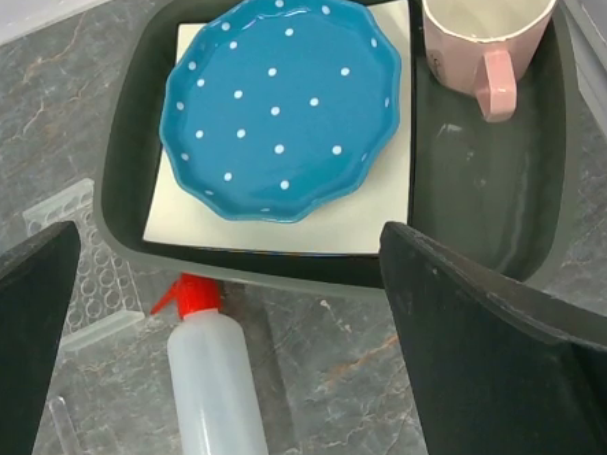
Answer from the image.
If you push the pink mug sideways from its left side, as seen from the camera, does it move away from the gripper or toward the gripper?
Answer:
away from the gripper
Which way would a fan aimed from the pink mug at the white squeeze bottle at 217,391 push the air, left or right as seen by the camera?
Answer:
left
If a level laser beam moves downward across the image from its top, which of the pink mug or the white squeeze bottle at 217,391 does it cross first?
Answer:
the pink mug
Ranked by vertical place in the image, with rank 1 nearest the top edge, which of the white squeeze bottle at 217,391 or the pink mug has the higher-numbered rank?
Answer:
the white squeeze bottle
If we cropped this photo down to only its left half, would the part of the grey tray at 121,199 still be in it?
Answer:
yes
